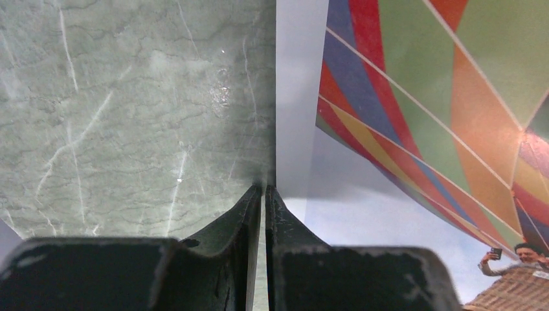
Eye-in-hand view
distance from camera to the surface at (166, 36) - 0.102 m
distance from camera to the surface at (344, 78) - 0.106 m
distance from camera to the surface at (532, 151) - 0.117 m
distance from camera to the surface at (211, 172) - 0.144 m
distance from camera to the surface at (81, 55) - 0.107 m
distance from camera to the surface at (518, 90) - 0.100 m
